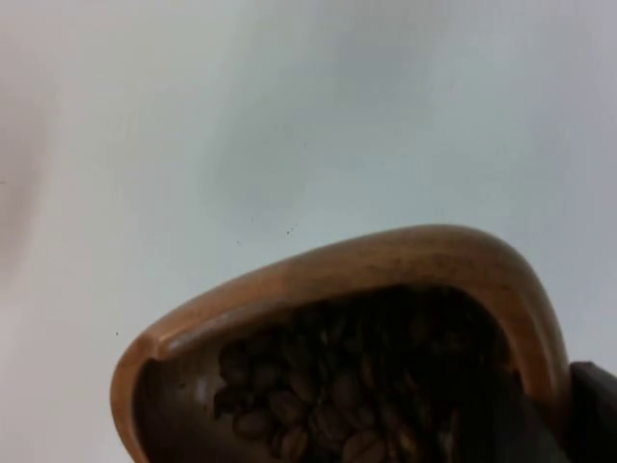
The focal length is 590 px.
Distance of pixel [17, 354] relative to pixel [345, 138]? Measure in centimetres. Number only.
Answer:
21.8
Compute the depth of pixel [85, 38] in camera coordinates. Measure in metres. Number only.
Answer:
0.315
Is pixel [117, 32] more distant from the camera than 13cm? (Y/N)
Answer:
Y
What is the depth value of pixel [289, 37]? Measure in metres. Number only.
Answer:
0.311
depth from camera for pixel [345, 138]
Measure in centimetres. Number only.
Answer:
31.4
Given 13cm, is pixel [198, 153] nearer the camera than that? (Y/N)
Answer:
N
